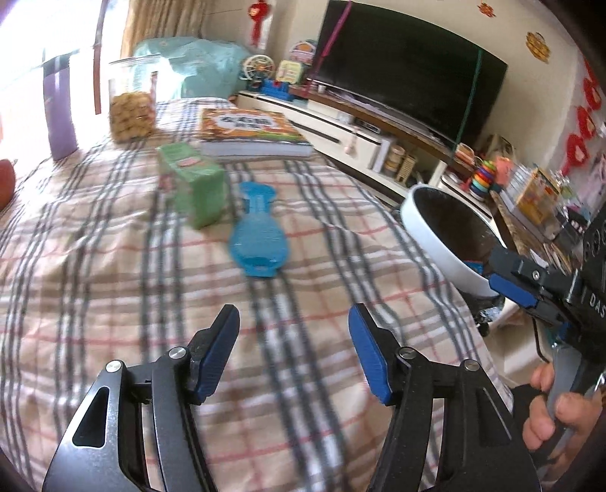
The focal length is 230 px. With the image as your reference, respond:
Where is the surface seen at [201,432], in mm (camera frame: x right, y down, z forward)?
(-49, 100, 91)

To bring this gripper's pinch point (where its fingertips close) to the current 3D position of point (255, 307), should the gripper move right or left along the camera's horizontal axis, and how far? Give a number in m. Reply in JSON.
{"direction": "left", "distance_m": 0.024}

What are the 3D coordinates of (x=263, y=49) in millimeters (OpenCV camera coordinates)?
(-240, -1672, 1410)

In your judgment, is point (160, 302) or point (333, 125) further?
point (333, 125)

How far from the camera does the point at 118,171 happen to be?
229mm

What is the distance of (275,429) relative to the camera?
101 millimetres

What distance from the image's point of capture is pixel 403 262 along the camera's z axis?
0.197 metres

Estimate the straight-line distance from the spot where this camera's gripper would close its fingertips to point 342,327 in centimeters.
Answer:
4.8

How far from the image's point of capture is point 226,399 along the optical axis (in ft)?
0.355

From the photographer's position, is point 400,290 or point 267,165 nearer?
point 400,290

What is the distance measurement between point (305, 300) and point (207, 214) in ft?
0.345

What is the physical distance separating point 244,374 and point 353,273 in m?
0.122

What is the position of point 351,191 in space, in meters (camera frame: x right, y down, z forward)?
(0.072, -0.069, 0.269)

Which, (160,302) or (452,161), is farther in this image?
(452,161)

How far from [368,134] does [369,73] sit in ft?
1.462

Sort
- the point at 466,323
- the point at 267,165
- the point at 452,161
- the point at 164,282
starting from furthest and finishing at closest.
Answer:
the point at 452,161 → the point at 267,165 → the point at 466,323 → the point at 164,282

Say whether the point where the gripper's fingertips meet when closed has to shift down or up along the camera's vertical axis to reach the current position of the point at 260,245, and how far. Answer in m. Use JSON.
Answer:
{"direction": "up", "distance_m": 0.038}

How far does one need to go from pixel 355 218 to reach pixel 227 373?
7.39 inches

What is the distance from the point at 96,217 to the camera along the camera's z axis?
168mm

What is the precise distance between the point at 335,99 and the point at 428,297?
143.5 centimetres

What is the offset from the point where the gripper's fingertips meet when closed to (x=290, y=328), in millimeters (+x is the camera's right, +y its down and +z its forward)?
(-1, 17, 16)

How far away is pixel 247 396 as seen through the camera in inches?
4.42

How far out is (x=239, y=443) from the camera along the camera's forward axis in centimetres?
9.1

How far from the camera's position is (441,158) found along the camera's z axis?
103.2 cm

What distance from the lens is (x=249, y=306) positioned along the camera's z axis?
0.499ft

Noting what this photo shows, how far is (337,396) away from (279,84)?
71.69 inches

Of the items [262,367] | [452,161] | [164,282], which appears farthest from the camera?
[452,161]
